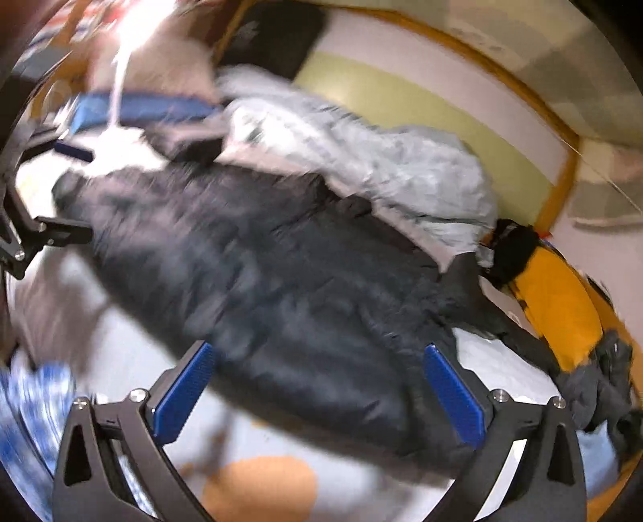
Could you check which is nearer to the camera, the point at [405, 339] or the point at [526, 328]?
The point at [405, 339].
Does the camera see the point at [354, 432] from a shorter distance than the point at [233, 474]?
Nope.
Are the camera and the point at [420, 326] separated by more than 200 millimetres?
Yep.
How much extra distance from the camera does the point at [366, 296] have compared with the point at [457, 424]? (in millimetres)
~214 millimetres.
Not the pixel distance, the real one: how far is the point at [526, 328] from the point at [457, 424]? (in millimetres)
~726 millimetres.
